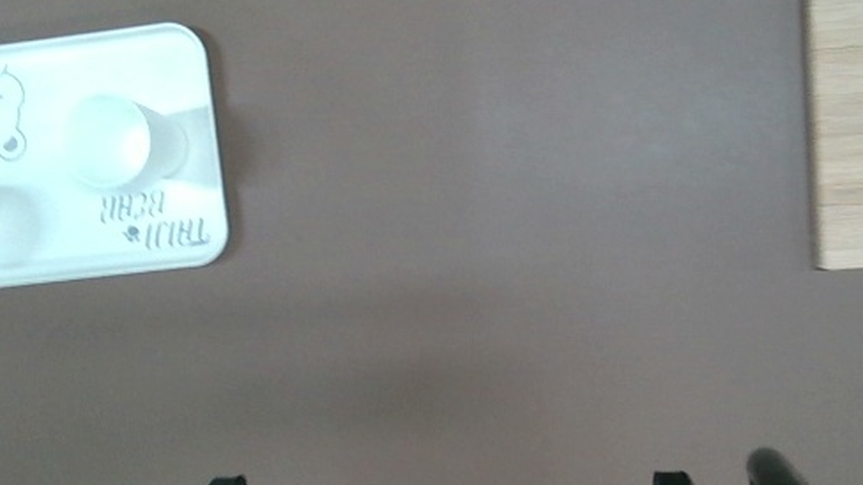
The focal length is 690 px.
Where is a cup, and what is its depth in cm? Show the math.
Pixel: (121, 144)
Edge pixels: (125, 98), (125, 186)
Apparent size = 186 − 98 = 88 px
Physical size ≈ 7.3 cm
Distance from the camera = focal length × physical size / apparent size = 690 × 7.3 / 88 = 57.2 cm
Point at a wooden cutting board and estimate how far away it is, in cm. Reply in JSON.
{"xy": [858, 23], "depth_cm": 56.6}
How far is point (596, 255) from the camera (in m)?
0.606
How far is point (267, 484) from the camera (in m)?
0.641
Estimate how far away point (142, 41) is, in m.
0.622
